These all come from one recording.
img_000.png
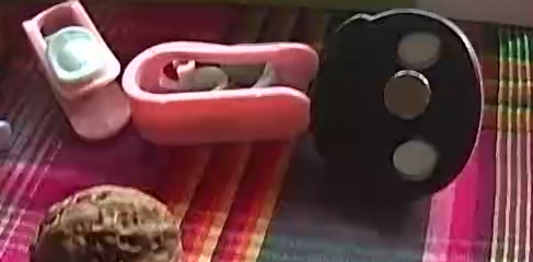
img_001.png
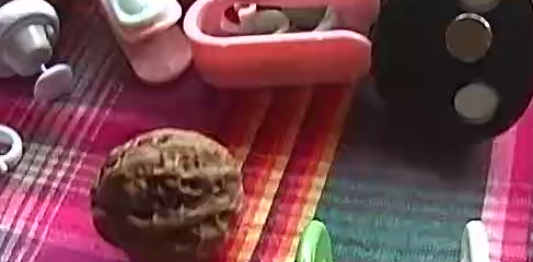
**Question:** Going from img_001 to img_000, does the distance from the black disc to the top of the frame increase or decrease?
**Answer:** Increase

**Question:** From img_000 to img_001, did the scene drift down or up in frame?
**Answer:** Up

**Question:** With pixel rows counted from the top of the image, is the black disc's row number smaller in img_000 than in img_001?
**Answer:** No

